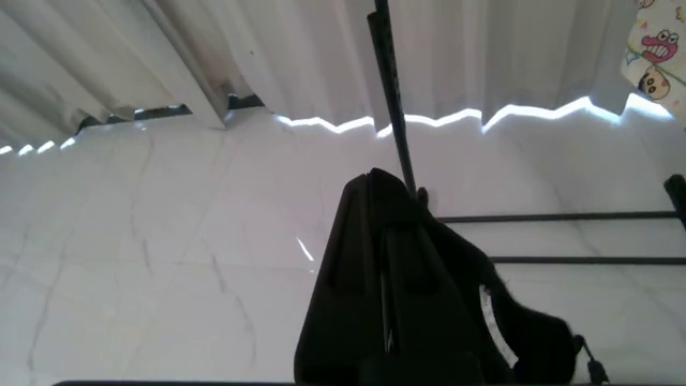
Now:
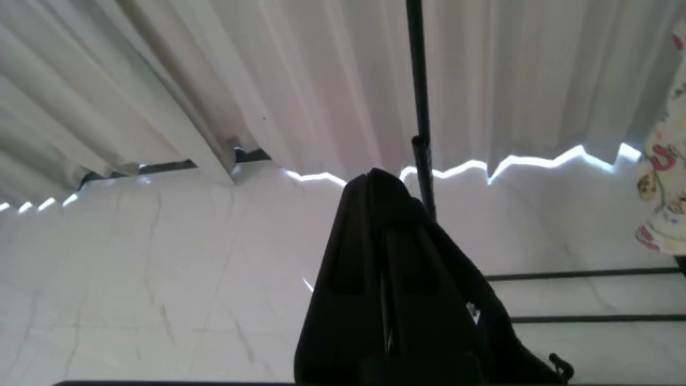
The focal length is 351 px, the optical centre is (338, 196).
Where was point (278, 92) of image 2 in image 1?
[268, 27]
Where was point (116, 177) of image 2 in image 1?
[113, 123]
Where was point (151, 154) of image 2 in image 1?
[145, 97]
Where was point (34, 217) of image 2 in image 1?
[33, 159]
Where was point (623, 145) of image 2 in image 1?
[631, 96]
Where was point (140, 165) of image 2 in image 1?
[136, 110]
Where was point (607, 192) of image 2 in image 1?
[609, 142]
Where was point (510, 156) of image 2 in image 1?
[508, 105]
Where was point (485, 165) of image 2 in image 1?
[480, 114]
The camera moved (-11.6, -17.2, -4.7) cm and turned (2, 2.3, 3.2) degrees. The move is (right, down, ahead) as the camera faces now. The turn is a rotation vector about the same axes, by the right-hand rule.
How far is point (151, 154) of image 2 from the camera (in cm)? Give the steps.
Same point in image 1: (145, 97)
Lens distortion: small
With the camera's turn undone = (145, 97) rotated by (-2, -2.3, -3.2) degrees = (123, 119)
Shift in y = 119 − 154 = -35 px
Pixels from centre = 119 − 196 = -77 px
Depth = (focal length × move down − pixels from centre × move ahead) ÷ shift = (351 × (-17.2) − (-77) × (-4.7)) ÷ (-35) = (-6037.2 − 361.9) ÷ (-35) = -6399.1 ÷ (-35) = 182.8 cm
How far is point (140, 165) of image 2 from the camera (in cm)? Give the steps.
Same point in image 1: (136, 110)
Lens distortion: small
With the camera's turn undone = (136, 110) rotated by (-2, -2.3, -3.2) degrees = (114, 133)
Shift in y = 133 − 165 = -32 px
Pixels from centre = 133 − 196 = -63 px
Depth = (focal length × move down − pixels from centre × move ahead) ÷ shift = (351 × (-17.2) − (-63) × (-4.7)) ÷ (-32) = (-6037.2 − 296.1) ÷ (-32) = -6333.3 ÷ (-32) = 197.9 cm
